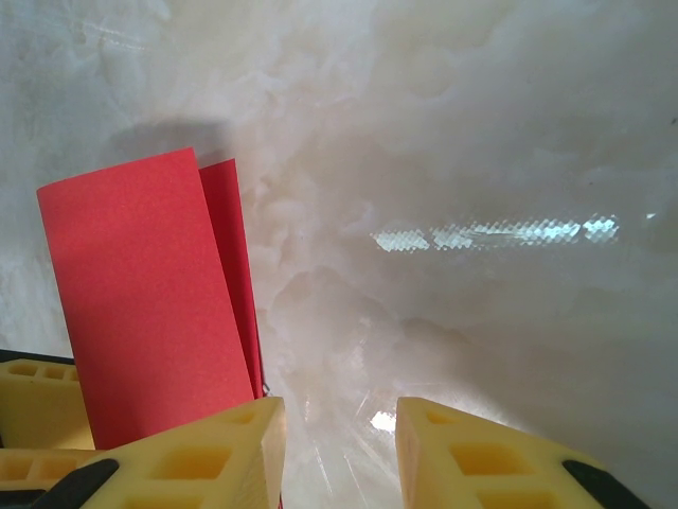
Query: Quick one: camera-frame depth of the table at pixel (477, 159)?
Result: Approximately 9.3 centimetres
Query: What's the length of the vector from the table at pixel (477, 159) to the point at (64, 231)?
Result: Approximately 13.7 centimetres
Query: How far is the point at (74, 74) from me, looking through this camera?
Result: Approximately 20.3 centimetres
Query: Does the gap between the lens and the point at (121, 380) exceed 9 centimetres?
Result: Yes
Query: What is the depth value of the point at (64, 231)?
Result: Approximately 14.4 centimetres
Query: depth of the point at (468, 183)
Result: Approximately 9.5 centimetres
